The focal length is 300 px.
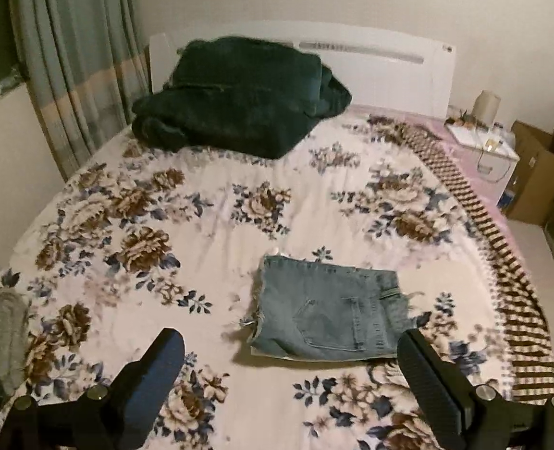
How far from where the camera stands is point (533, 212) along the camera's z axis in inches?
61.42

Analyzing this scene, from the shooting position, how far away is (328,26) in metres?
1.450

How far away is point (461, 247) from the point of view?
0.802m

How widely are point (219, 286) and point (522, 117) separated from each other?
2.345 metres

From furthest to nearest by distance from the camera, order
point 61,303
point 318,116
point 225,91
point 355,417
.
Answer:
1. point 318,116
2. point 225,91
3. point 61,303
4. point 355,417

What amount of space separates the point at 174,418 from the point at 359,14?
6.636 ft

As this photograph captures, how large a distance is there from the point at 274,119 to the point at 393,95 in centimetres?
90.8

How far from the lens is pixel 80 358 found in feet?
1.882

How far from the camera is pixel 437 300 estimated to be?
676 mm

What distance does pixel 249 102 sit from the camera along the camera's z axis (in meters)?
1.198

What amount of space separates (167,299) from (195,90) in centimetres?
95.6

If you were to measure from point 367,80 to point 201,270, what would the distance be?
1.496 metres

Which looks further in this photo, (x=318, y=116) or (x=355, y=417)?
(x=318, y=116)

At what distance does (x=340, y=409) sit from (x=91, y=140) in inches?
68.48

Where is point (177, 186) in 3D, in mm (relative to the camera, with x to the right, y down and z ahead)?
(-369, -146, 1049)

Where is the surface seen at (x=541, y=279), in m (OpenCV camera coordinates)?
(1.693, 0.305, 1.296)

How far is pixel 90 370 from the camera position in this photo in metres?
0.555

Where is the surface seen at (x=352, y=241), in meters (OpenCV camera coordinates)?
(0.221, 0.047, 0.845)

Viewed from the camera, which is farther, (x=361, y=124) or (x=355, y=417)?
(x=361, y=124)

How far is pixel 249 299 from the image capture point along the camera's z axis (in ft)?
2.328

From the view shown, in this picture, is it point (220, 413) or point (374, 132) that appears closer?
point (220, 413)

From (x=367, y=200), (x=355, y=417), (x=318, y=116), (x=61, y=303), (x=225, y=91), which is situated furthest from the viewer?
(x=318, y=116)

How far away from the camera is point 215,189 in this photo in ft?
3.371
